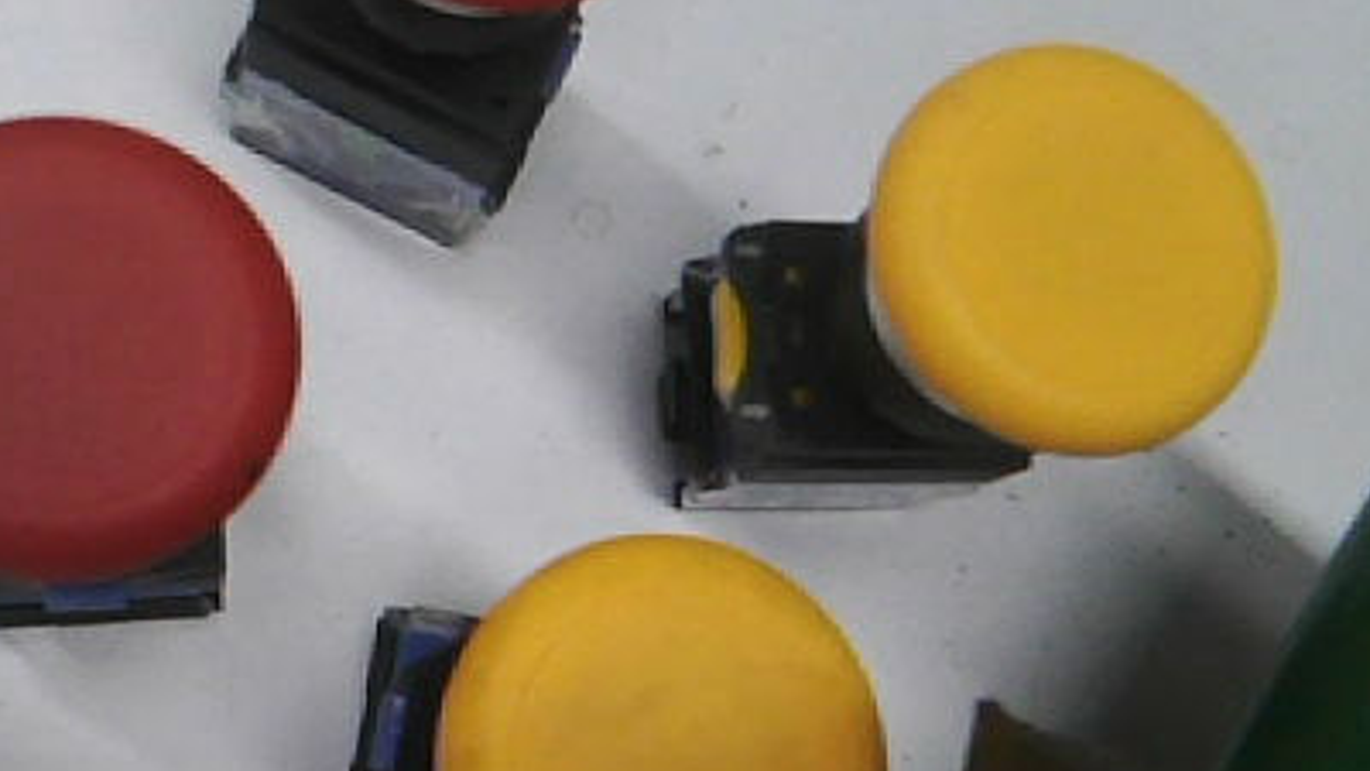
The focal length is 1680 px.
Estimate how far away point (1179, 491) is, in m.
0.23
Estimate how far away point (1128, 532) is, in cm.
23.1
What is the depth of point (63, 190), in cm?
13.7
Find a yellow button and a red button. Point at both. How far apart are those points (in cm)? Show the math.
Yellow button: pixel (662, 745), depth: about 13.8 cm
Red button: pixel (53, 320), depth: about 13.5 cm
Offset in the image plane: about 6.0 cm
Depth offset = 13.8 - 13.5 = 0.3 cm
Straight-line distance = sqrt(offset in the image plane^2 + depth offset^2) = sqrt(6.0^2 + 0.3^2) = 6.0 cm
